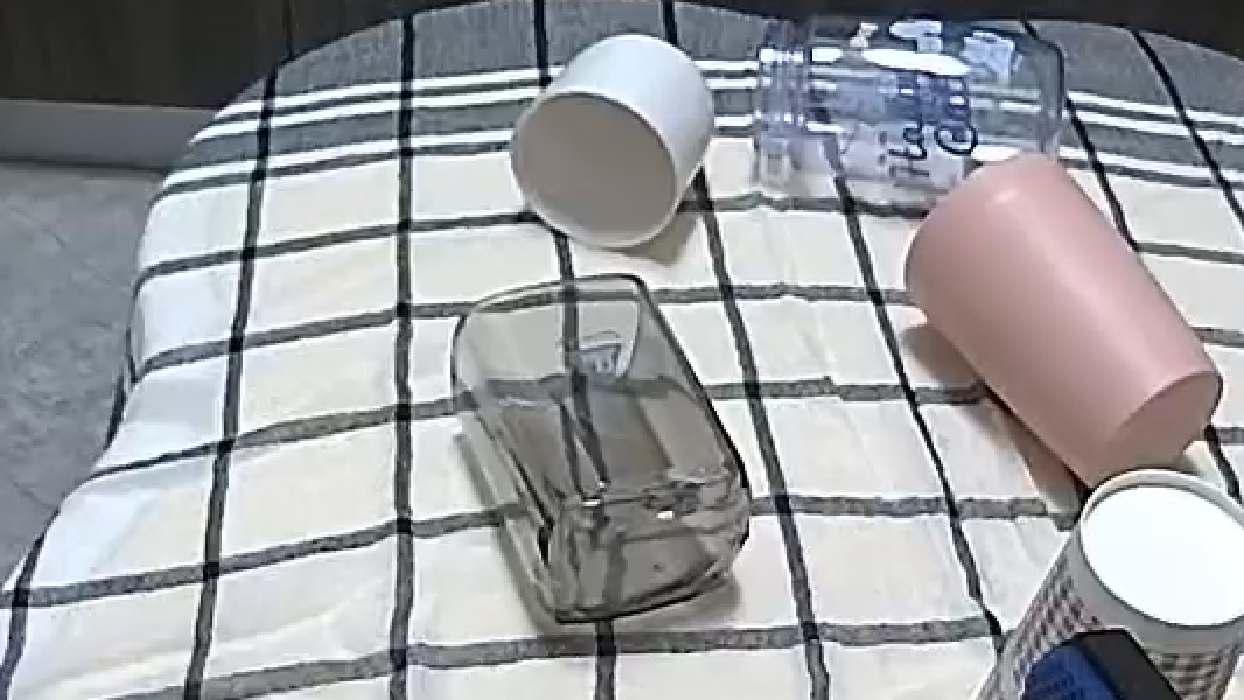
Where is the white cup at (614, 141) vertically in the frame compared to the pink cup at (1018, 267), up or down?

Up.

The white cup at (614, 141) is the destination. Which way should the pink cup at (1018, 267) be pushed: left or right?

Left.

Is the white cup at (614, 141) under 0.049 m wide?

No.

